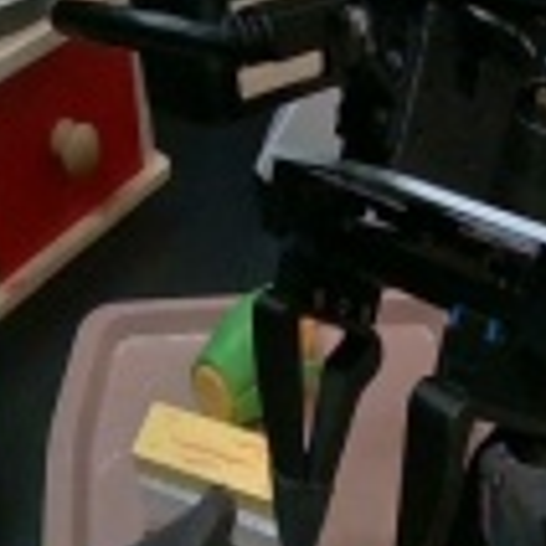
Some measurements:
depth of the corn located at <229, 363>: 388 millimeters
point <90, 491> range from camera: 396 millimeters
closest to lens, point <7, 321> or the pink tray located at <95, 491>: the pink tray located at <95, 491>
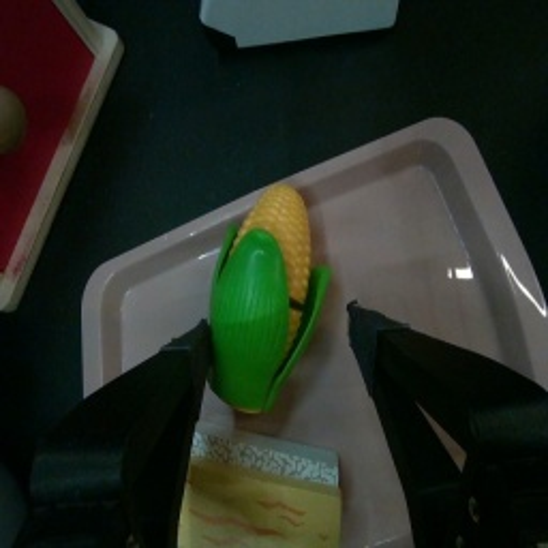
depth of point <375, 18>: 192 millimeters
the pink tray located at <439, 236> range from camera: 176 millimeters
closest to lens, point <429, 317> or the red board located at <43, 150>: point <429, 317>
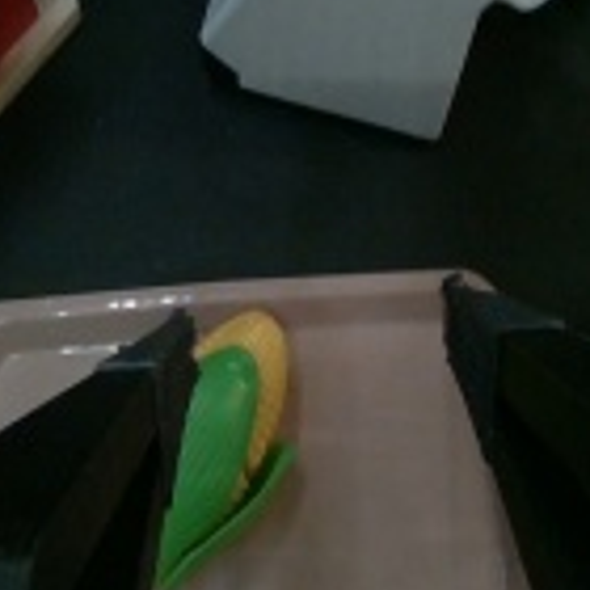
depth of point <14, 14>: 294 millimeters
point <120, 158> range from camera: 298 millimeters
closest to lens, the corn located at <225, 448> or point <545, 99>: the corn located at <225, 448>
